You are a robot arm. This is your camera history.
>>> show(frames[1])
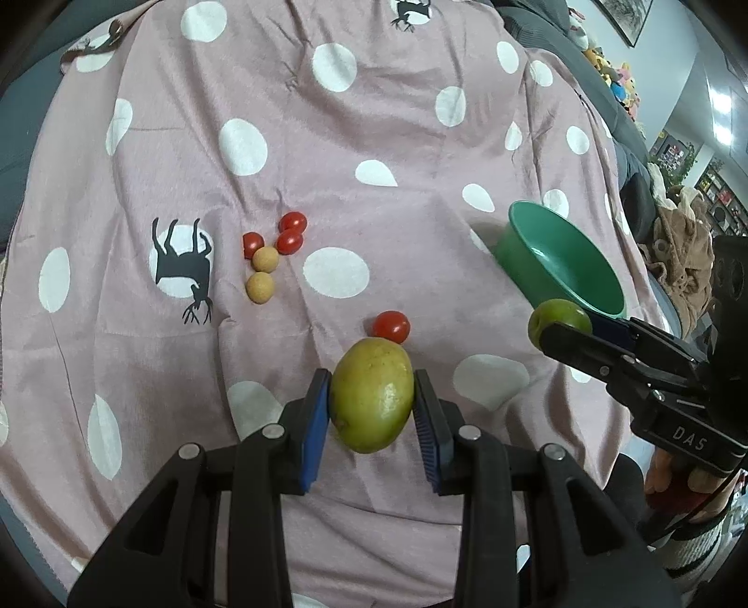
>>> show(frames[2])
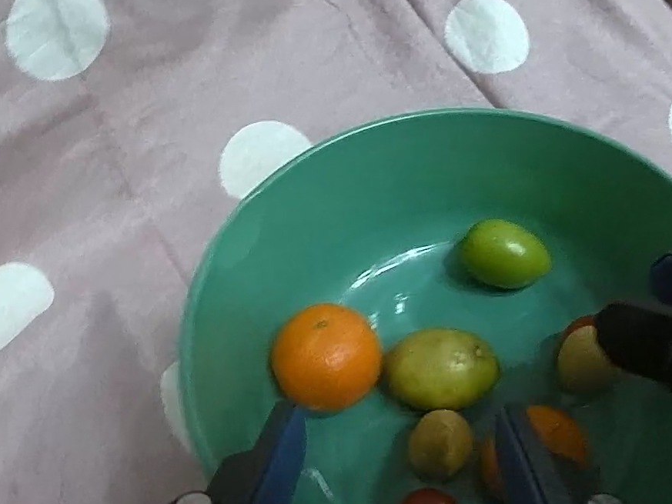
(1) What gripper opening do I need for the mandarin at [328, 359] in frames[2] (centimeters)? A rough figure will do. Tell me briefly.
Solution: Close to 4 cm.
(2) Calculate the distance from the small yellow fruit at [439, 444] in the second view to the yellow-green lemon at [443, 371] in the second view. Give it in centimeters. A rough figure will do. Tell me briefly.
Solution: Looks like 3 cm.
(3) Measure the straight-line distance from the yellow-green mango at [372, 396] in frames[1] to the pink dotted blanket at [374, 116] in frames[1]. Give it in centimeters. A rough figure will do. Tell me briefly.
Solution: 37 cm or so.
